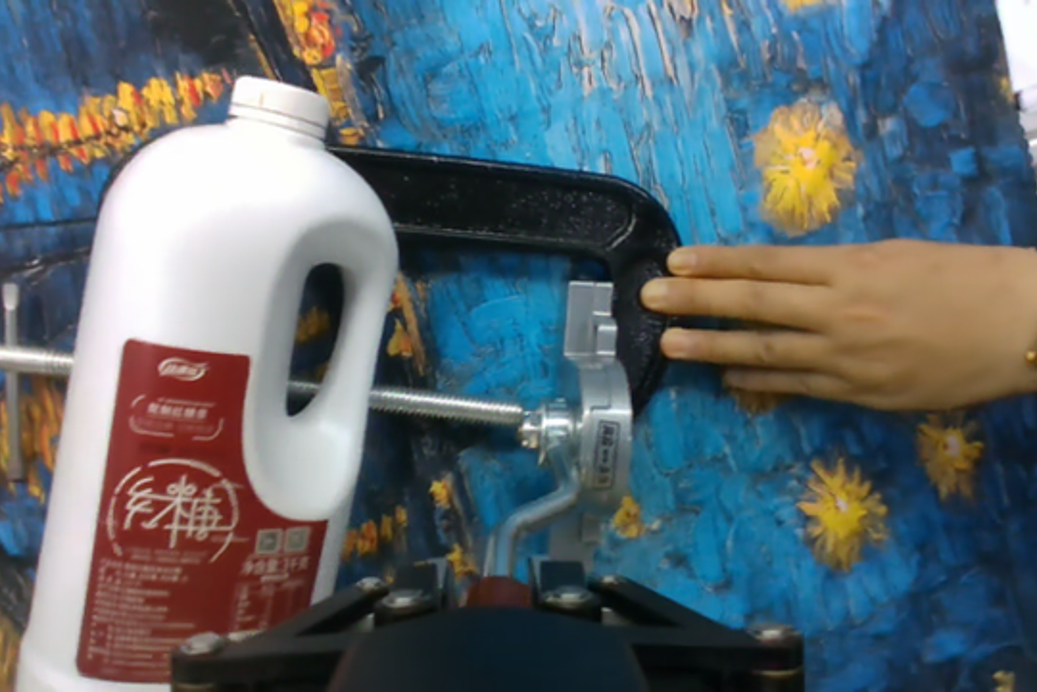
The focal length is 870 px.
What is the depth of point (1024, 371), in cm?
38.4
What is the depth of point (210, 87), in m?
0.430
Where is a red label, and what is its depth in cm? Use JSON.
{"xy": [204, 564], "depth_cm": 34.2}
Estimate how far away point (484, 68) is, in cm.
44.1
